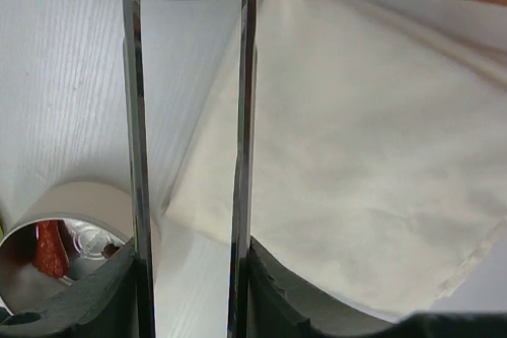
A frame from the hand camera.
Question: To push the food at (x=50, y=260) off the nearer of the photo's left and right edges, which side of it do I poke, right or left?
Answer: Right.

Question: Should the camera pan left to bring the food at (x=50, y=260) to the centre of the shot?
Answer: Yes.

